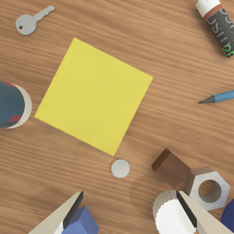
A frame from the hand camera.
### How far do the arm's fingertips sit from the coin at (120,168) in mm?
70

### How far do the arm's fingertips sit from the battery in mm?
190

### How far do the arm's fingertips sit from the cube at (170,168) in mm?
61

### How far do the arm's fingertips sit from the cap at (171,215) in mm?
77

